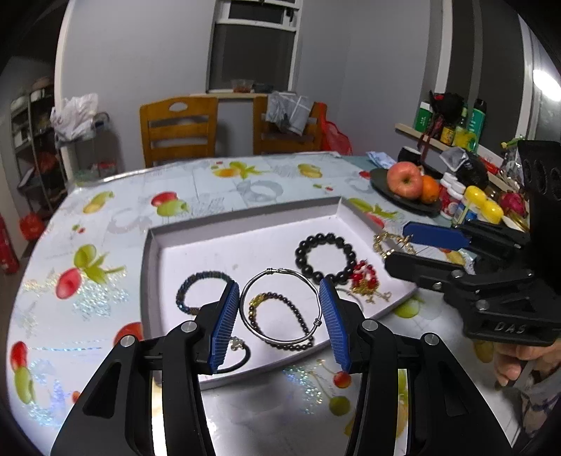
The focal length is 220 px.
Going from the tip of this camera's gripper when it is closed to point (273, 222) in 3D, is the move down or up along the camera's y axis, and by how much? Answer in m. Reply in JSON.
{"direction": "up", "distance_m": 0.048}

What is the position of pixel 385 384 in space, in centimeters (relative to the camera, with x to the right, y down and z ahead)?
(3.2, 4.6, 4.8)

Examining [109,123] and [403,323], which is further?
[109,123]

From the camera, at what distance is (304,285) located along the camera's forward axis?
0.784 feet

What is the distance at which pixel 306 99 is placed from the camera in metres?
1.046

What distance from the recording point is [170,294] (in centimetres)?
20.4

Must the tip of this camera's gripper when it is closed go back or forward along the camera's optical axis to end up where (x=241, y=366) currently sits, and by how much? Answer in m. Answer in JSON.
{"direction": "forward", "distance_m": 0.026}

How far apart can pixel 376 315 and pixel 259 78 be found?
138.4cm

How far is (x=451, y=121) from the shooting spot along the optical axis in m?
0.662

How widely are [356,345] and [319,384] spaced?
0.121m

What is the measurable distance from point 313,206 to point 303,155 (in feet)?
1.062

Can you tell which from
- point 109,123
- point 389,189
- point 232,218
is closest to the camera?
point 232,218

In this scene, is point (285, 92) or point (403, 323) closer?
point (403, 323)

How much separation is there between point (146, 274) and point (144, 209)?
183 millimetres

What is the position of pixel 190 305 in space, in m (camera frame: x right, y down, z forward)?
(-0.093, 0.075, 0.198)

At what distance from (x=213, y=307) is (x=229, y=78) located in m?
1.355

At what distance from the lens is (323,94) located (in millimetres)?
1205

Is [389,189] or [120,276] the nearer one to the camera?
[120,276]

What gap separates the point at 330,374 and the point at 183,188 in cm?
39.2

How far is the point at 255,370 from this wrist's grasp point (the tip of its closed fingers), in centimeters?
6.7

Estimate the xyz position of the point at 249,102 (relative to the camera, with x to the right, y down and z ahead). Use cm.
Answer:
(-18.2, -75.1, 108.3)

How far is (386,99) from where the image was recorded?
922mm

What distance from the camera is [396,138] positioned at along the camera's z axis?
0.945m

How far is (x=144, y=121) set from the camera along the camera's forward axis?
82.8cm

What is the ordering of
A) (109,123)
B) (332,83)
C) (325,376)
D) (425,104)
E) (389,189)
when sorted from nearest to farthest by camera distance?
1. (325,376)
2. (389,189)
3. (425,104)
4. (109,123)
5. (332,83)

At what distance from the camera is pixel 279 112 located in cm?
99.2

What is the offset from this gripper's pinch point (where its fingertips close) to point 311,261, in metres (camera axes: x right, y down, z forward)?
(0.039, 0.003, 0.140)
